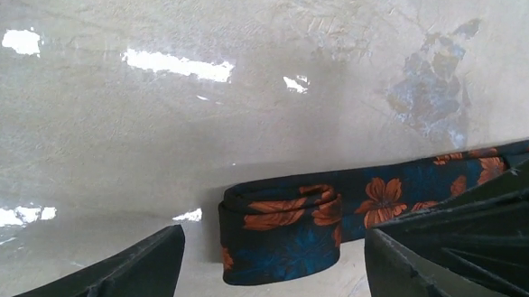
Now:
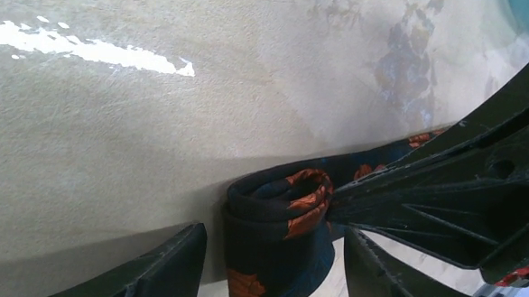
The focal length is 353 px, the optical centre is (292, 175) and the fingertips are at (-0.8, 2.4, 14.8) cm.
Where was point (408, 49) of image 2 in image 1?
[430, 74]
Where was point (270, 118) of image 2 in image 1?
[274, 138]
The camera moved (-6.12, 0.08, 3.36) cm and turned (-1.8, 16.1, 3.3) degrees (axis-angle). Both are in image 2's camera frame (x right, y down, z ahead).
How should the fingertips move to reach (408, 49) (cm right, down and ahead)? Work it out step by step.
Match in image 1: (430, 74)
Lens distortion: small
Corrected for the turn = (430, 74) rotated by (1.8, -16.1, -3.3) degrees = (319, 64)
Shift in x = 319 - 408 = -89 px
Pixels from centre = 319 - 292 = 27 px
Depth = (focal length × move right - pixels from centre × move ahead) / shift = (353 × (-6.12) - 27 × 3.36) / (-89) = (-2160.36 - 90.72) / (-89) = -2251.08 / (-89) = 25.3 cm
Right of the camera = (x - centre x) × depth / focal length = (408 - 292) × 25.3 / 353 = 8.3 cm
Down from the camera = (y - centre y) × depth / focal length = (49 - 175) × 25.3 / 353 = -9.0 cm
Offset = (right, down, depth) - fingertips = (8.3, -9.0, 25.3) - (-0.8, 2.4, 14.8) = (9.1, -11.4, 10.5) cm
Between the fingers? no
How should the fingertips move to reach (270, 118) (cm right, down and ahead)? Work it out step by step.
Match in image 1: (274, 138)
Lens distortion: small
Corrected for the turn = (274, 138) rotated by (1.8, -16.1, -3.3) degrees = (167, 128)
Shift in x = 167 - 270 = -103 px
Pixels from centre = 167 - 292 = -125 px
Depth = (focal length × move right - pixels from centre × move ahead) / shift = (353 × (-6.12) - (-125) × 3.36) / (-103) = (-2160.36 - (-420)) / (-103) = -1740.36 / (-103) = 16.9 cm
Right of the camera = (x - centre x) × depth / focal length = (270 - 292) × 16.9 / 353 = -1.1 cm
Down from the camera = (y - centre y) × depth / focal length = (118 - 175) × 16.9 / 353 = -2.7 cm
Offset = (right, down, depth) - fingertips = (-1.1, -2.7, 16.9) - (-0.8, 2.4, 14.8) = (-0.3, -5.1, 2.1) cm
Between the fingers? no
